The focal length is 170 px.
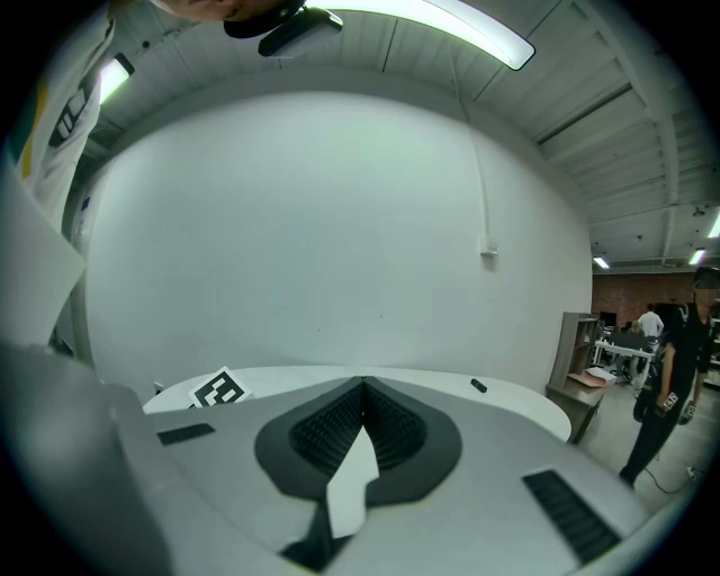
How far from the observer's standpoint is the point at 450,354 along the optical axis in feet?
2.38

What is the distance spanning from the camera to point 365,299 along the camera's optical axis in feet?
2.22

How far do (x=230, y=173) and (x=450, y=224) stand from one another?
42.27 inches

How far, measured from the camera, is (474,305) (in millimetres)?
735

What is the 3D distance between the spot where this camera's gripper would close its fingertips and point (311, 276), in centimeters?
58.5

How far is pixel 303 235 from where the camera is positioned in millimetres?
643

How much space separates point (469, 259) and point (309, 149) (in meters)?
0.92

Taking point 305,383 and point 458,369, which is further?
point 458,369

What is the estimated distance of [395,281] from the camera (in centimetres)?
69.0

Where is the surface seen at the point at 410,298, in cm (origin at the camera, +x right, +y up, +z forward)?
(20.6, -3.7, 69.8)

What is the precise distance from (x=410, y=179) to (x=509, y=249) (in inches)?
26.29

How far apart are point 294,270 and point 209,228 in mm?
460

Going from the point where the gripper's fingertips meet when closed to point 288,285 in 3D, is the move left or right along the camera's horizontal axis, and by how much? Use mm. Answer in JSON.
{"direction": "left", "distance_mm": 279}

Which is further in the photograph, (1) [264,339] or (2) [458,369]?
(2) [458,369]

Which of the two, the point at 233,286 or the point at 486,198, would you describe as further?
the point at 486,198

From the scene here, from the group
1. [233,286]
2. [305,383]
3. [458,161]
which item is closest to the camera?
[305,383]

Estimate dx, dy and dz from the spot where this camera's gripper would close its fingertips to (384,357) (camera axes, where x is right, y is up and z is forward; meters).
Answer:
(0.105, -0.233, 0.584)

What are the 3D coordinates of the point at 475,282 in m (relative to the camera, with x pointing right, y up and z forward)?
(0.553, 0.034, 0.734)

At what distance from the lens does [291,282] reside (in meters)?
0.64

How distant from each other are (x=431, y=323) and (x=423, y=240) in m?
0.37

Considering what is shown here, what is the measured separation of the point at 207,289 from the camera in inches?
23.28

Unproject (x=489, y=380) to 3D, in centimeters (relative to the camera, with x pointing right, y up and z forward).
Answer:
(54.9, -38.8, 57.1)

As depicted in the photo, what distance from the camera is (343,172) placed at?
659 millimetres

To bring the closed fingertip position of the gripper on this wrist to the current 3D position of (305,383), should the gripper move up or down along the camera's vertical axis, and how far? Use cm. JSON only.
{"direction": "down", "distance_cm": 25.9}

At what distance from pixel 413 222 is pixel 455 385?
691 millimetres

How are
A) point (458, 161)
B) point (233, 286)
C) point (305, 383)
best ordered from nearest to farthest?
1. point (305, 383)
2. point (233, 286)
3. point (458, 161)

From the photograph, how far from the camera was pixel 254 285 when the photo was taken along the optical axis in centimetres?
62.1
